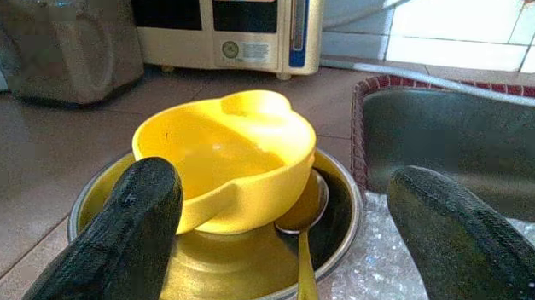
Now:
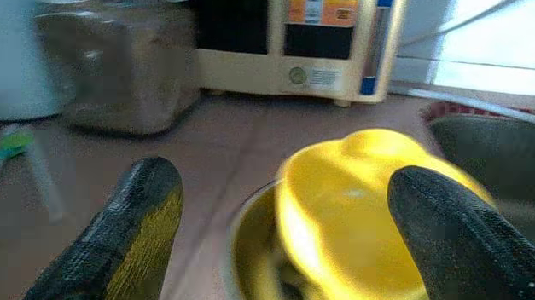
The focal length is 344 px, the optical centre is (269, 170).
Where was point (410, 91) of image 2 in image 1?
[356, 66]
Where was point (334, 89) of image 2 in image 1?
[265, 62]
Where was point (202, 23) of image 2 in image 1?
[139, 2]
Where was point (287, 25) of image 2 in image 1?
[215, 2]
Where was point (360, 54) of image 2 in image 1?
[284, 28]
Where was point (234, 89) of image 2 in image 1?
[175, 64]
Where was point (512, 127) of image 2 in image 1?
[452, 99]
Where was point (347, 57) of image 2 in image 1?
[274, 31]
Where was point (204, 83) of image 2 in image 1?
[147, 59]
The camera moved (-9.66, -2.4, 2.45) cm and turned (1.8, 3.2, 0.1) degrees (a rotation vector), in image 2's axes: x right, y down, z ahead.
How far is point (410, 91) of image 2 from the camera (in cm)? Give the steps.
Match in image 1: (356, 66)
Lens distortion: small
Without the rotation = (356, 66) rotated by (-1.8, -3.2, -0.1) degrees = (335, 79)
Parallax in x = 335 - 410 = -75 px
Pixels from centre = 335 - 269 = 66 px
Depth = (focal length × move right - pixels from centre × move ahead) / parallax = (344 × (-9.66) - 66 × 2.45) / (-75) = (-3323.04 - 161.7) / (-75) = -3484.74 / (-75) = 46.5 cm
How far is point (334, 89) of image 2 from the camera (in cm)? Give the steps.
Match in image 1: (265, 62)
Lens distortion: small
Without the rotation = (265, 62) rotated by (-1.8, -3.2, -0.1) degrees = (246, 74)
Parallax in x = 246 - 334 = -88 px
Pixels from centre = 246 - 269 = -23 px
Depth = (focal length × move right - pixels from centre × move ahead) / parallax = (344 × (-9.66) - (-23) × 2.45) / (-88) = (-3323.04 - (-56.35)) / (-88) = -3266.69 / (-88) = 37.1 cm
